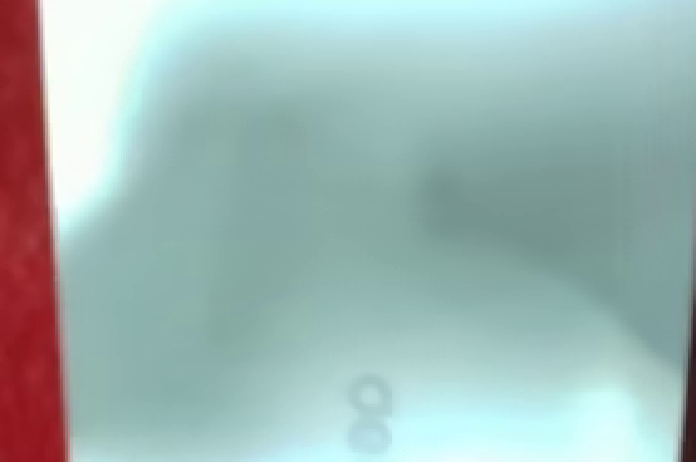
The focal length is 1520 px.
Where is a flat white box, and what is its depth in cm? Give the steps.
Location: (378, 264)
Edge pixels: (59, 296), (692, 296)
Size in the image = 692 - 59 = 633 px
True size ≈ 6.1 cm
Depth = focal length · true size / size in the image = 1520 · 6.1 / 633 = 14.6 cm
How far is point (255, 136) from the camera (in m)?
0.143
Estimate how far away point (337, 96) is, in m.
0.141
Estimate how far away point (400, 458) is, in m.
0.153
